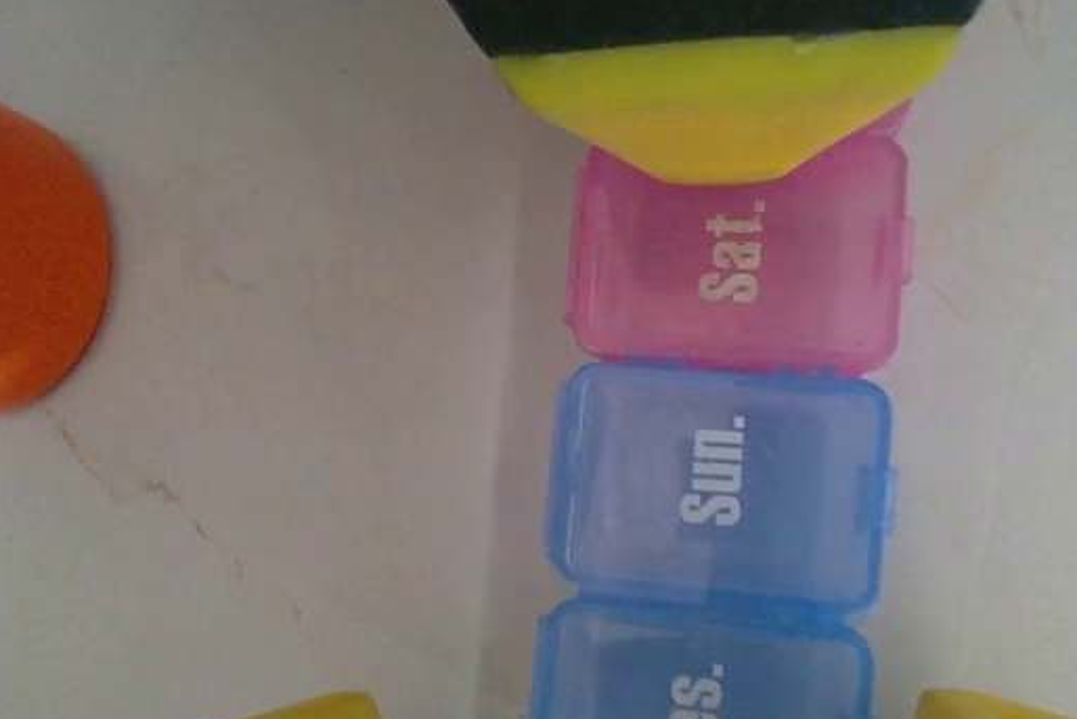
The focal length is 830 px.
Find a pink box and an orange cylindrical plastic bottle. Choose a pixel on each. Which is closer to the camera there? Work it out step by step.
Pink box: at (780, 273), depth ~ 9.6 cm
Orange cylindrical plastic bottle: at (34, 208), depth ~ 12.5 cm
Comparison: 9.6 < 12.5
Answer: pink box
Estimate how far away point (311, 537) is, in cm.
12.9
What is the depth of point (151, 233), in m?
0.138
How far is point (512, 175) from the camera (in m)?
0.127
